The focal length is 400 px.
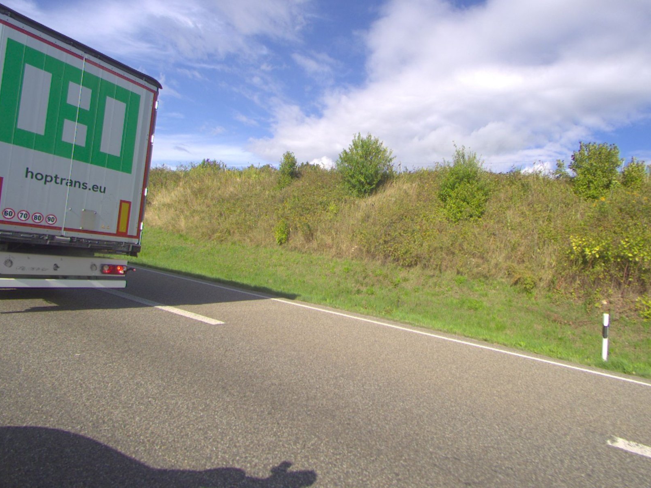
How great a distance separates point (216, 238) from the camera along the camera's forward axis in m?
22.3

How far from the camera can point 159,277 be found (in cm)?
1309

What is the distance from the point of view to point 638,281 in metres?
12.2

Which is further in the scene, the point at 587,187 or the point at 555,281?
the point at 587,187

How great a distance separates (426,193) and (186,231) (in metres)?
14.0

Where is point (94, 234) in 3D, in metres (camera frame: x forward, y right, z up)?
(6.65, -3.70, 0.14)

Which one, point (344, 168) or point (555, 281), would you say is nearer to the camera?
point (555, 281)

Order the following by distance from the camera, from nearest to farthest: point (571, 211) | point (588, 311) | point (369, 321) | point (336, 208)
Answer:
point (369, 321), point (588, 311), point (571, 211), point (336, 208)

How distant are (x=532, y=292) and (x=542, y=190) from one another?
747 cm

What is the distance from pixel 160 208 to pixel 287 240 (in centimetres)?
1289

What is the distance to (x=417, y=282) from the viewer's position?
14948mm

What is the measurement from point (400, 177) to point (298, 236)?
8.07 meters

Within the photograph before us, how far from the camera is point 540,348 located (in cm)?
881

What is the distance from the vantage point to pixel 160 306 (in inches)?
317

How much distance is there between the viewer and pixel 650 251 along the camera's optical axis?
1163cm

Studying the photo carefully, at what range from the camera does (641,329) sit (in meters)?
10.7

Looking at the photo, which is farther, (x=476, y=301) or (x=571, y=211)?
(x=571, y=211)

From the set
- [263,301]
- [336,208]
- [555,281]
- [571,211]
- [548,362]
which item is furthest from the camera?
[336,208]

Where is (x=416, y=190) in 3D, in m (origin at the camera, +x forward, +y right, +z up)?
(21.39, 4.90, 2.78)

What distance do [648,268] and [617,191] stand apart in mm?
6199

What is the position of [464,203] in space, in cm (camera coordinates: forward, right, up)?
(1772, 622, 176)

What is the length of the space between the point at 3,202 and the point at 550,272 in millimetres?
14362

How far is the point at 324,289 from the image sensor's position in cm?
1555
